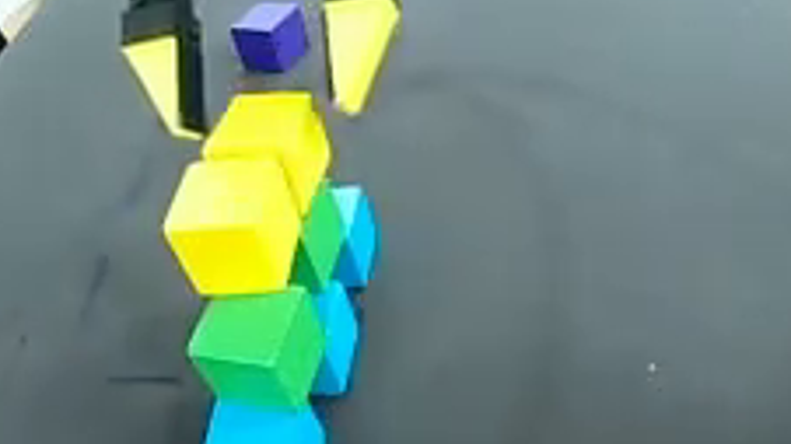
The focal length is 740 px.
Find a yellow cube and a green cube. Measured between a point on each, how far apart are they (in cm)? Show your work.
Yellow cube: pixel (236, 222), depth ≈ 20.3 cm
Green cube: pixel (260, 344), depth ≈ 21.3 cm
Difference in the image plane ≈ 3.5 cm
Depth difference = 21.3 - 20.3 = 1.0 cm
Straight-line distance = sqrt(difference in the image plane^2 + depth difference^2) = sqrt(3.5^2 + 1.0^2) = 3.6 cm
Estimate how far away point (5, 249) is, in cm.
35.4
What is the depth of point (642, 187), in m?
0.313
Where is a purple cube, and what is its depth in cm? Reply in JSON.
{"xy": [267, 36], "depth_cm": 38.7}
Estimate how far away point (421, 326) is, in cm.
28.4
